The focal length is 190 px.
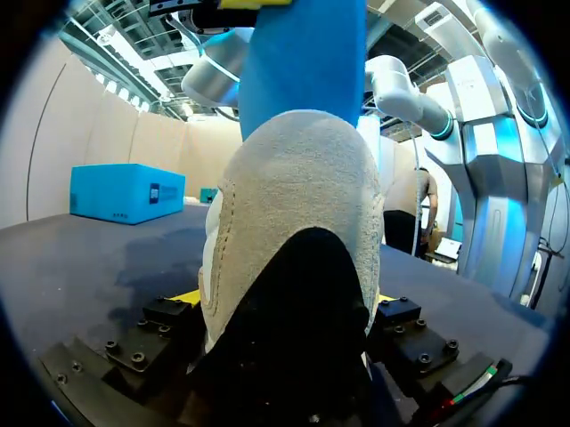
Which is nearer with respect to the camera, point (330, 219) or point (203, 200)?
point (330, 219)

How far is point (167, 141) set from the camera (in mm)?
2190

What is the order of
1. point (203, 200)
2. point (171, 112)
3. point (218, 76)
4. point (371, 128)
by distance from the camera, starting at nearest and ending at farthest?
1. point (218, 76)
2. point (371, 128)
3. point (203, 200)
4. point (171, 112)

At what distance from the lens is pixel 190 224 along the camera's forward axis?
44.0 cm

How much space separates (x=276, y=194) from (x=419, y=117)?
567 millimetres

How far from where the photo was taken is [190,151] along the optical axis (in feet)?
7.861

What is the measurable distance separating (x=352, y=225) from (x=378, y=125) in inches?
80.37

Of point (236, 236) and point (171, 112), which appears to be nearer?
point (236, 236)

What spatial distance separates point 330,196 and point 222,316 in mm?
65

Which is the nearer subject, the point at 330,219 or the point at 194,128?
the point at 330,219

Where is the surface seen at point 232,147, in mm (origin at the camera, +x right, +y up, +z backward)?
(-697, 955, -2357)

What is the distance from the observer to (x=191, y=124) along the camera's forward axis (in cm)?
235.9

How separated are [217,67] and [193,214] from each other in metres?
0.507

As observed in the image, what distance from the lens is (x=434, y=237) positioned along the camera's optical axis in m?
1.934

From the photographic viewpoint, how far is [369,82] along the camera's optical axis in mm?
407

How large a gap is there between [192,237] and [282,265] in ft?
1.032

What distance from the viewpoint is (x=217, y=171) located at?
239.5 centimetres

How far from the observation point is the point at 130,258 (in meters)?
0.176

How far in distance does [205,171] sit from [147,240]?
241.3 cm

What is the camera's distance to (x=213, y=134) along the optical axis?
2.352 metres

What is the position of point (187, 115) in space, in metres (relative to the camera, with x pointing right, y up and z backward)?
(-2.726, 2.916, -4.264)

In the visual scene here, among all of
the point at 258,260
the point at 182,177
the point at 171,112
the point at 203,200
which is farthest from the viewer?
the point at 171,112

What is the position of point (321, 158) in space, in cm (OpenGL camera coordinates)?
(1.5, 2.4, -7.2)
